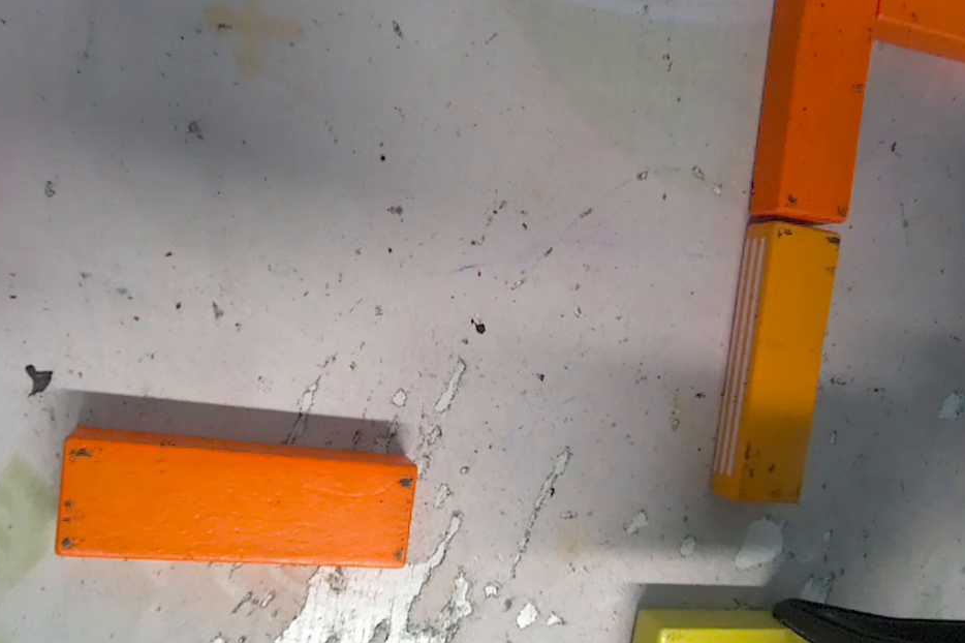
1. What is the longest dimension of the orange block @ (162, 499)? Answer in centimetres.
Measured end to end, the orange block @ (162, 499) is approximately 8.7 centimeters.
2. I'm curious how wide the orange block @ (162, 499) is. Answer in centimetres.
The orange block @ (162, 499) has a width of 2.9 centimeters.
3. distance camera the orange block @ (162, 499)
Answer in centimetres.
The distance from the camera to the orange block @ (162, 499) is 17.6 centimeters.
